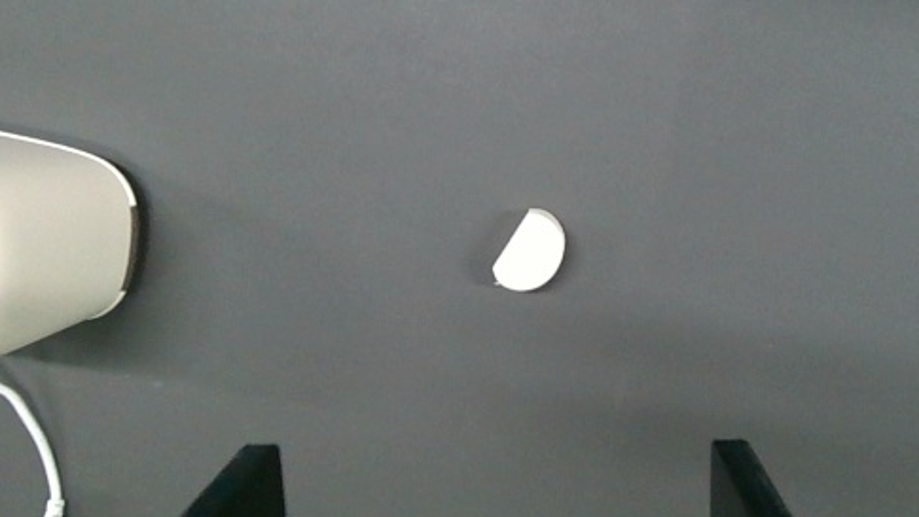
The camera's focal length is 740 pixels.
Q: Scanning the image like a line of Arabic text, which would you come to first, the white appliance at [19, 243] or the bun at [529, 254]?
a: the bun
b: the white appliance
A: a
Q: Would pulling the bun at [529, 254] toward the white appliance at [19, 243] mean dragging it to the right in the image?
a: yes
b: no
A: b
